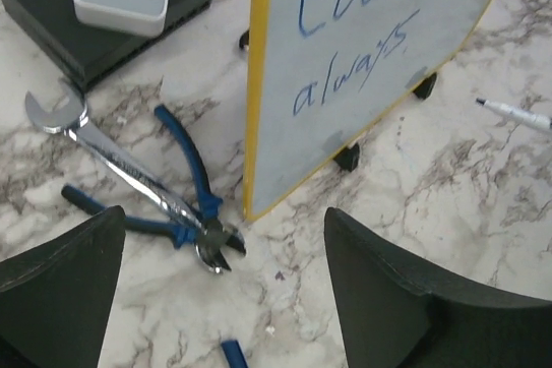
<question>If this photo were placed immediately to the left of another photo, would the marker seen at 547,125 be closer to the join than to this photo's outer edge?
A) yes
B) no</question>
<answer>A</answer>
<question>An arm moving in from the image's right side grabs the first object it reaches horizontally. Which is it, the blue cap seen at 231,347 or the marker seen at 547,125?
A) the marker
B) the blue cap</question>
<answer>A</answer>
